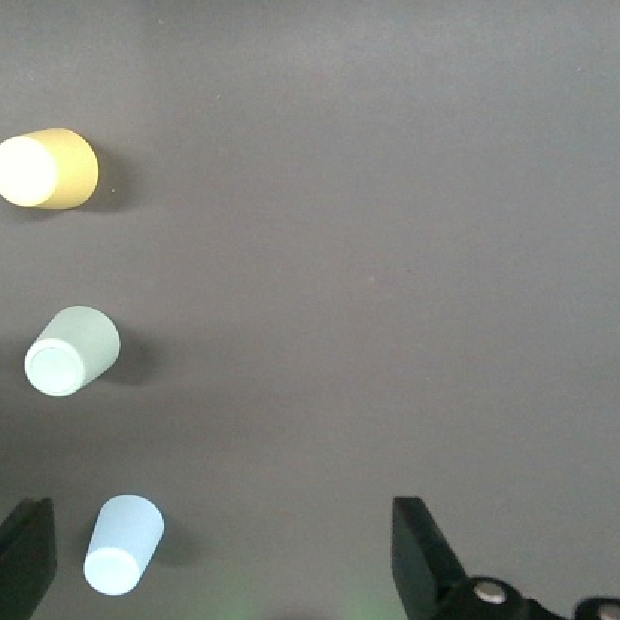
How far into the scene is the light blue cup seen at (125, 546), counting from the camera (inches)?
22.9 inches
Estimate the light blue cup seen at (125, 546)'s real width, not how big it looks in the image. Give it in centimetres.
6.8 centimetres
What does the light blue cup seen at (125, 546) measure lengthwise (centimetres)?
10.4 centimetres
